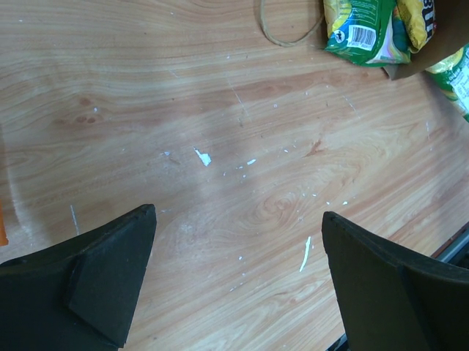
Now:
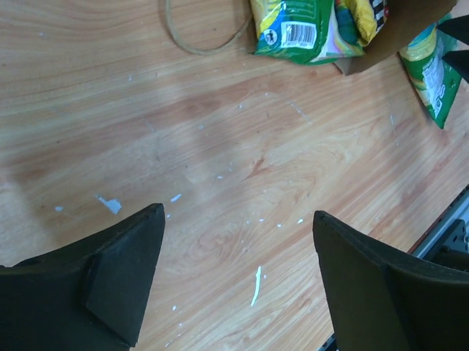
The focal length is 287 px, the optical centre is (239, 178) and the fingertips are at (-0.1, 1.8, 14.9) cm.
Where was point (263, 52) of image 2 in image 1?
[331, 48]
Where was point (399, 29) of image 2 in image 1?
[447, 40]
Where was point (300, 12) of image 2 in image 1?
[365, 18]
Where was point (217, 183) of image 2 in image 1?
[283, 155]
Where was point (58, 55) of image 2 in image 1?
[181, 31]
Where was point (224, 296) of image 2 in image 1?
[279, 257]
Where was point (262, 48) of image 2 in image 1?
[331, 44]
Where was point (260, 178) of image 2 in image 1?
[316, 157]
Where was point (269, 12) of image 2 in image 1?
[340, 15]
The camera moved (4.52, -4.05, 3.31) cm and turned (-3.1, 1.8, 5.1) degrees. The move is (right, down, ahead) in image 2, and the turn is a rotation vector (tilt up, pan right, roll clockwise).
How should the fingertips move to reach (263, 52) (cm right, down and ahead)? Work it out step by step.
Same point in image 1: (331, 48)
Lens distortion: small
With the camera's turn undone = (331, 48) rotated by (3.1, -1.8, -5.1) degrees = (311, 23)
Disparity in x = 311 − 263 = 48 px
Pixels from centre = 311 − 239 = 72 px
Depth = (focal length × move right − pixels from centre × move ahead) ÷ disparity = (287 × 4.52 − 72 × 3.31) ÷ 48 = (1297.24 − 238.32) ÷ 48 = 1058.92 ÷ 48 = 22.1 cm
Right of the camera = (x − centre x) × depth ÷ focal length = (263 − 239) × 22.1 ÷ 287 = 1.8 cm
Down from the camera = (y − centre y) × depth ÷ focal length = (52 − 178) × 22.1 ÷ 287 = -9.7 cm
From the fingertips = (right, down, depth) − fingertips = (1.8, -9.7, 22.1) − (-0.1, 1.8, 14.9) = (1.9, -11.5, 7.2) cm
Between the fingers? no
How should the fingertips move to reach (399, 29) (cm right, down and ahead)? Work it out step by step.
Same point in image 1: (447, 40)
Lens distortion: small
With the camera's turn undone = (447, 40) rotated by (3.1, -1.8, -5.1) degrees = (426, 6)
Disparity in x = 426 − 399 = 27 px
Pixels from centre = 426 − 239 = 187 px
Depth = (focal length × move right − pixels from centre × move ahead) ÷ disparity = (287 × 4.52 − 187 × 3.31) ÷ 27 = (1297.24 − 618.97) ÷ 27 = 678.27 ÷ 27 = 25.1 cm
Right of the camera ≈ 14.2 cm
Down from the camera ≈ -13.2 cm
From the fingertips = (right, down, depth) − fingertips = (14.2, -13.2, 25.1) − (-0.1, 1.8, 14.9) = (14.3, -15.0, 10.2) cm
Between the fingers? no
